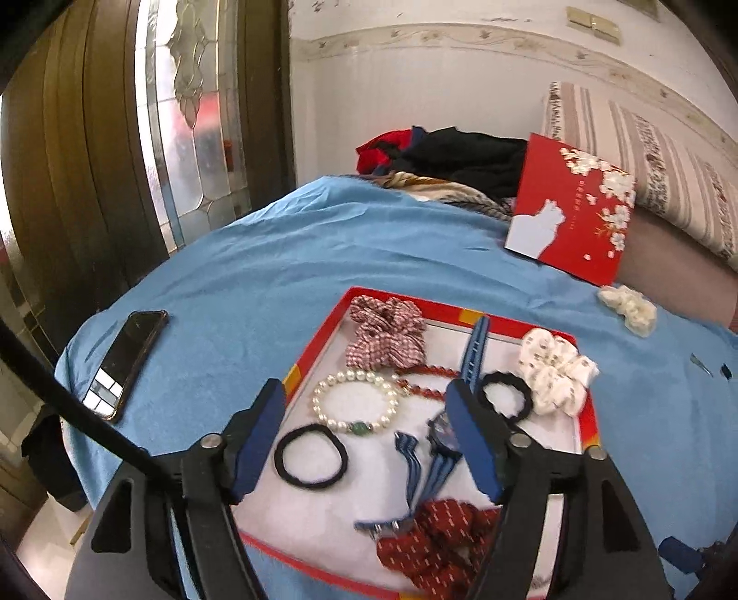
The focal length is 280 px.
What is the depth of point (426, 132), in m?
0.698
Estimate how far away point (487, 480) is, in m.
0.065
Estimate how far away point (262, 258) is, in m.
0.400
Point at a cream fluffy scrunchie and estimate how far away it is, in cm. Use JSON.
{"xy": [557, 374], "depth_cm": 20.4}
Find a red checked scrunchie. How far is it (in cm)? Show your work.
Position in the image: (390, 327)
Opposite edges: (356, 332), (422, 336)
Apparent span = √((422 − 356)² + (336 − 332)²) = 66 px
Physical span ≈ 6.1 cm
Depth = focal length × physical span ÷ apparent span = 280 × 6.1 ÷ 66 = 25.9 cm
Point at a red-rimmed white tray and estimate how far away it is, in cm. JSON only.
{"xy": [306, 530], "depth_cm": 13.7}
